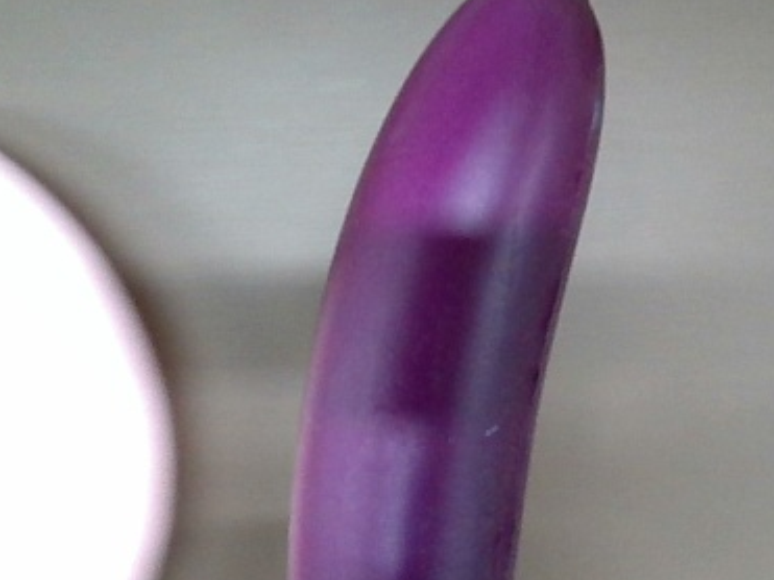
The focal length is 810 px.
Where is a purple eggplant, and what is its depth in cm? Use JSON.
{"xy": [455, 247], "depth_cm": 10.8}
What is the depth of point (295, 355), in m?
0.240
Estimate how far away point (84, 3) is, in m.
0.223
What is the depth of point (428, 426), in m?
0.111
